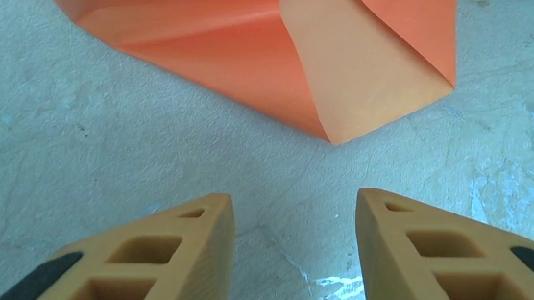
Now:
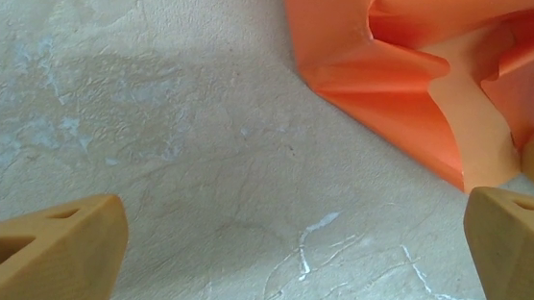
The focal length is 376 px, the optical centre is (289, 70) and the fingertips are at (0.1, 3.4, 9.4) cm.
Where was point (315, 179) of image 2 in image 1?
[122, 162]
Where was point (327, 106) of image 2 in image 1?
[131, 62]
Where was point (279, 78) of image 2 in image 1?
[55, 38]
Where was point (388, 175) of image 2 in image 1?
[232, 138]
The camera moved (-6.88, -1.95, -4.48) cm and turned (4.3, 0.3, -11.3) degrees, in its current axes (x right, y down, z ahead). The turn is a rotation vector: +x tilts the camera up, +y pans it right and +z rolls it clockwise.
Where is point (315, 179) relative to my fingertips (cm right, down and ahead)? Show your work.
In image 1: (122, 162)
Lens distortion: small
With the camera's turn undone = (122, 162) rotated by (-4.3, -0.3, 11.3) degrees = (99, 157)
Shift in x = 99 - 315 = -216 px
Pixels from centre = 99 - 289 = -190 px
Depth = (focal length × move right - pixels from centre × move ahead) / shift = (376 × (-6.88) - (-190) × (-4.48)) / (-216) = (-2586.88 - 851.2) / (-216) = -3438.08 / (-216) = 15.9 cm
Right of the camera = (x - centre x) × depth / focal length = (315 - 289) × 15.9 / 376 = 1.1 cm
Down from the camera = (y - centre y) × depth / focal length = (179 - 70) × 15.9 / 376 = 4.6 cm
Offset = (right, down, depth) - fingertips = (1.1, 4.6, 15.9) - (0.1, 3.4, 9.4) = (1.0, 1.2, 6.5) cm
If I closed now, would that point be between the fingertips? no
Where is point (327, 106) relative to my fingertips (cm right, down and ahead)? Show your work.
In image 1: (131, 62)
Lens distortion: small
With the camera's turn undone = (131, 62) rotated by (-4.3, -0.3, 11.3) degrees = (131, 59)
Shift in x = 131 - 327 = -196 px
Pixels from centre = 131 - 289 = -158 px
Depth = (focal length × move right - pixels from centre × move ahead) / shift = (376 × (-6.88) - (-158) × (-4.48)) / (-196) = (-2586.88 - 707.84) / (-196) = -3294.72 / (-196) = 16.8 cm
Right of the camera = (x - centre x) × depth / focal length = (327 - 289) × 16.8 / 376 = 1.7 cm
Down from the camera = (y - centre y) × depth / focal length = (106 - 70) × 16.8 / 376 = 1.6 cm
Offset = (right, down, depth) - fingertips = (1.7, 1.6, 16.8) - (0.1, 3.4, 9.4) = (1.6, -1.8, 7.4) cm
If I closed now, would that point be between the fingertips? no
